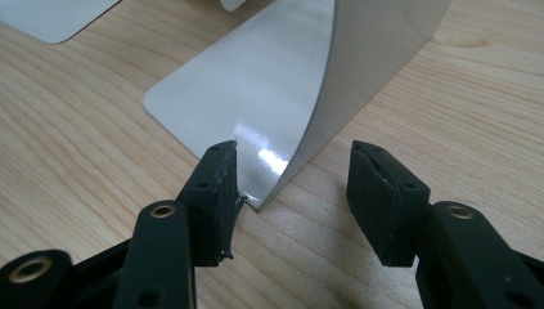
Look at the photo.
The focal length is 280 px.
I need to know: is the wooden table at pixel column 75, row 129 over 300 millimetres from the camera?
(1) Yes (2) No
2

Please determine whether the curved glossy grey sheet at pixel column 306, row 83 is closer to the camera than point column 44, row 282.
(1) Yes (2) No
2

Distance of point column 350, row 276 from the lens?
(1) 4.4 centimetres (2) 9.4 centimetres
2

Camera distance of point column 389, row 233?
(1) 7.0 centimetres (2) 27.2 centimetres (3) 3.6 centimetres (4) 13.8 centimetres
1

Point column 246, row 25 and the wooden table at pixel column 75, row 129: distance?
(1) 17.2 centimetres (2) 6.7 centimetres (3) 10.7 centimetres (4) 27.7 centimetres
3

